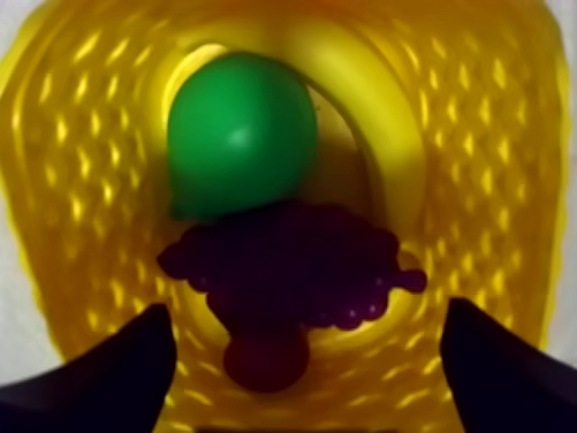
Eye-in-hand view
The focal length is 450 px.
Euclidean distance the spot at (58, 130) to the spot at (12, 265) (metres)	0.15
depth at the spot at (400, 116) (metres)	0.19
camera-to-spot at (58, 130) distance (metres)	0.14
deeper object, the spot at (12, 265) vs the spot at (389, 104)	spot at (12, 265)
